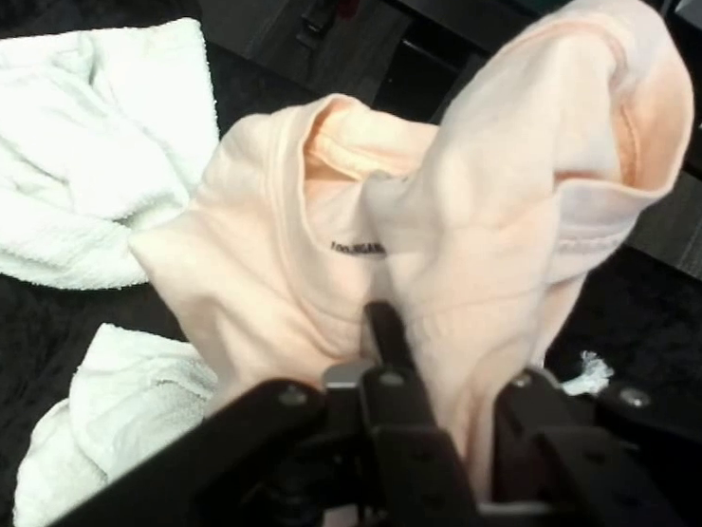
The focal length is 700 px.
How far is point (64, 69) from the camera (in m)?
0.50
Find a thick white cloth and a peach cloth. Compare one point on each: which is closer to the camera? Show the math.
Thick white cloth: pixel (69, 164), depth ≈ 48.4 cm
Peach cloth: pixel (452, 219), depth ≈ 14.1 cm
Compare the depths: 14.1 < 48.4
Closer: peach cloth
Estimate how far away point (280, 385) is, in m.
0.12
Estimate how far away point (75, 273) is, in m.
0.48
